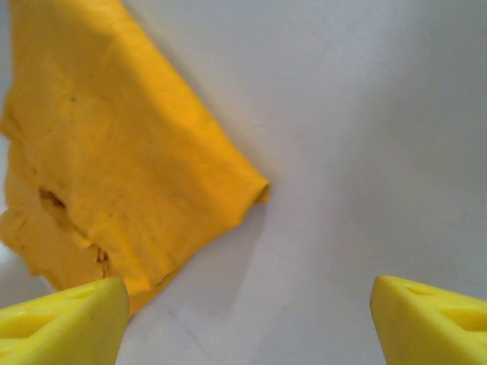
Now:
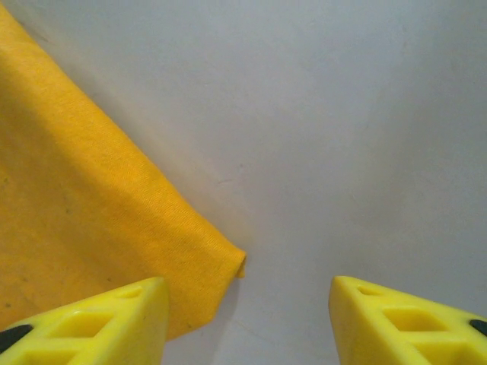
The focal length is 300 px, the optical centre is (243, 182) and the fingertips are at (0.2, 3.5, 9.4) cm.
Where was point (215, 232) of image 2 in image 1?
[247, 163]
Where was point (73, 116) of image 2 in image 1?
[156, 74]
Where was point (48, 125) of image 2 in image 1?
[140, 80]
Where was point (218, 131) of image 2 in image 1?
[254, 87]
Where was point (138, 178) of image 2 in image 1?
[196, 119]
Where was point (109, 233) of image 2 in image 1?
[173, 156]
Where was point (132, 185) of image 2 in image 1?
[192, 123]
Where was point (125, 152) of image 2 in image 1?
[188, 100]
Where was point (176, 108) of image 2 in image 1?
[225, 69]
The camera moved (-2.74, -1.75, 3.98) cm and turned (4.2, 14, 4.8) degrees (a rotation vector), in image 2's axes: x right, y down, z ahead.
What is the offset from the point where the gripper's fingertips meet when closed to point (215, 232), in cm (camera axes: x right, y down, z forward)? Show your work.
Match in image 1: (247, 163)
Lens distortion: small
Without the rotation = (247, 163) rotated by (-4.2, -14, -4.8) degrees = (172, 188)
Disparity in y = 188 - 232 = -44 px
Pixels from centre = 188 - 182 = 6 px
Depth = (focal length · move down - pixels from centre · move ahead) / disparity = (300 · (-1.75) - 6 · 3.98) / (-44) = (-525 - 23.88) / (-44) = -548.88 / (-44) = 12.5 cm
Right of the camera = (x - centre x) · depth / focal length = (215 - 243) · 12.5 / 300 = -1.2 cm
Down from the camera = (y - centre y) · depth / focal length = (232 - 182) · 12.5 / 300 = 2.1 cm
From the fingertips = (right, down, depth) - fingertips = (-1.2, 2.1, 12.5) - (0.2, 3.5, 9.4) = (-1.4, -1.4, 3.1) cm
If I closed now, would that point be between the fingertips? no
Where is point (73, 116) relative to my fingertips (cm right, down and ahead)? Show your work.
Match in image 1: (156, 74)
Lens distortion: small
Without the rotation = (156, 74) rotated by (-4.2, -14, -4.8) degrees = (63, 99)
Disparity in y = 99 - 116 = -17 px
Pixels from centre = 99 - 182 = -83 px
Depth = (focal length · move down - pixels from centre · move ahead) / disparity = (300 · (-1.75) - (-83) · 3.98) / (-17) = (-525 - (-330.34)) / (-17) = -194.66 / (-17) = 11.5 cm
Right of the camera = (x - centre x) · depth / focal length = (73 - 243) · 11.5 / 300 = -6.5 cm
Down from the camera = (y - centre y) · depth / focal length = (116 - 182) · 11.5 / 300 = -2.5 cm
From the fingertips = (right, down, depth) - fingertips = (-6.5, -2.5, 11.5) - (0.2, 3.5, 9.4) = (-6.7, -6.0, 2.1) cm
If I closed now, would that point be between the fingertips? no
